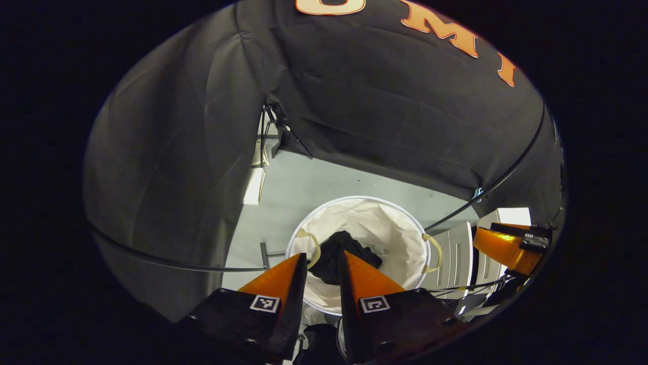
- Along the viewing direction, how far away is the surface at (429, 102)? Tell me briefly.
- About 51.5 cm from the camera.
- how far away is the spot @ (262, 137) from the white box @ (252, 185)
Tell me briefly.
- Estimated: 32.0 cm.
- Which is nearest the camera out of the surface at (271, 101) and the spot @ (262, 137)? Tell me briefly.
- The surface at (271, 101) is closer to the camera.
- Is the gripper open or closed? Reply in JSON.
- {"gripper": "open"}
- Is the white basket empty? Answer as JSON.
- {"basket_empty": false}
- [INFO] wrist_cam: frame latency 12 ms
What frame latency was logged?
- 12 ms
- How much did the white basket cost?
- I can't tell its price from the photo.
